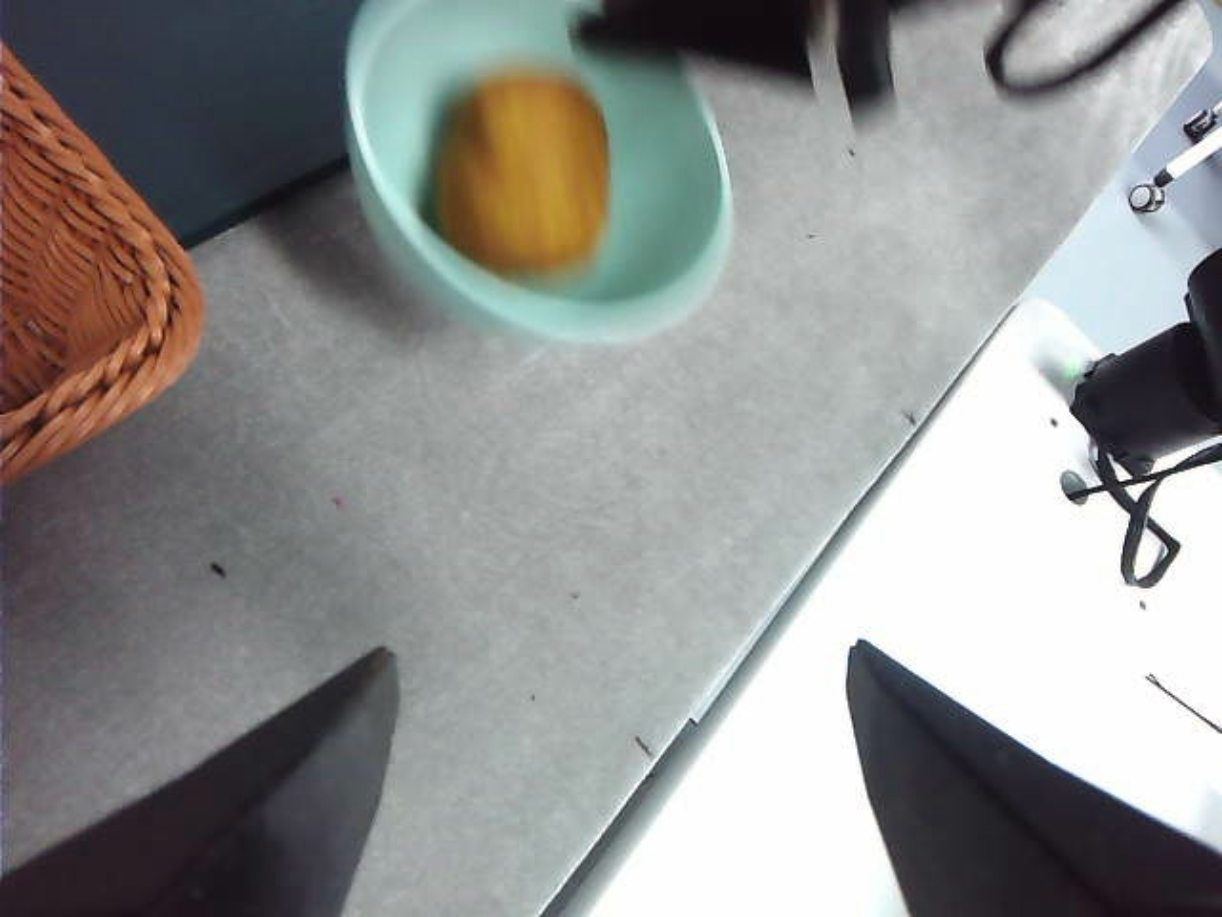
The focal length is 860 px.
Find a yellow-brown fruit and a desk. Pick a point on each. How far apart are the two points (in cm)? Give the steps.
Yellow-brown fruit: pixel (522, 169), depth ≈ 29.7 cm
Desk: pixel (478, 533), depth ≈ 31.9 cm
Gap in the image plane ≈ 12.8 cm
Depth gap = 31.9 - 29.7 = 2.2 cm
Distance = √(gap in the image plane² + depth gap²) = √(12.8² + 2.2²) = 13.0 cm
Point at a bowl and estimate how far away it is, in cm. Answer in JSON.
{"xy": [669, 268], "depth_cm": 31.7}
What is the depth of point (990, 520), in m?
0.432
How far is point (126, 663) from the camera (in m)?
0.259
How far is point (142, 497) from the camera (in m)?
0.276
